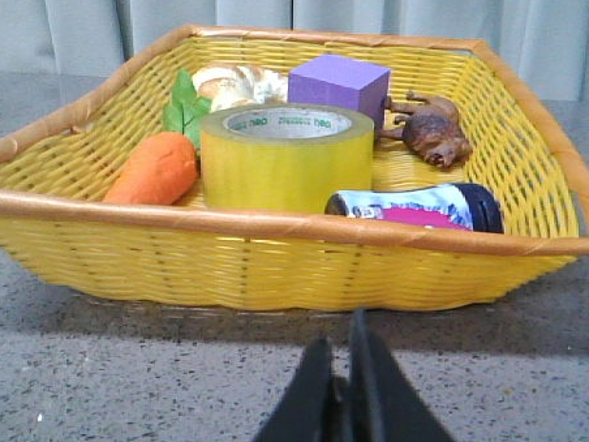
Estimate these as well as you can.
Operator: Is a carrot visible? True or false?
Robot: True
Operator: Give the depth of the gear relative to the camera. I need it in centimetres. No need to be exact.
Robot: Not in the image
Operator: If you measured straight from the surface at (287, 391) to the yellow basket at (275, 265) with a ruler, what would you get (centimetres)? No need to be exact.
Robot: 17 cm
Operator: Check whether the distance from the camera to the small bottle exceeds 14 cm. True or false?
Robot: True
